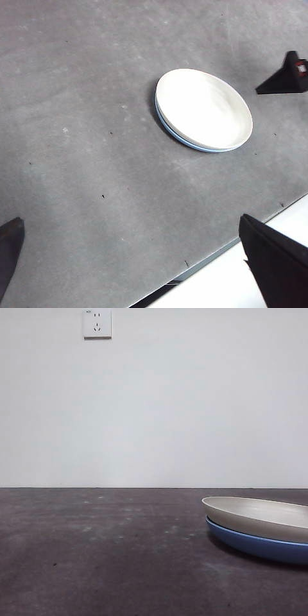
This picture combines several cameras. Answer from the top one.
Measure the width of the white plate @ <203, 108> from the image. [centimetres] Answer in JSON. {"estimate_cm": 19.9}
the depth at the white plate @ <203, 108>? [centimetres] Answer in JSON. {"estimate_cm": 58.8}
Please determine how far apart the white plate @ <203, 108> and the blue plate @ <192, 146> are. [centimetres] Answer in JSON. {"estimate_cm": 10.8}
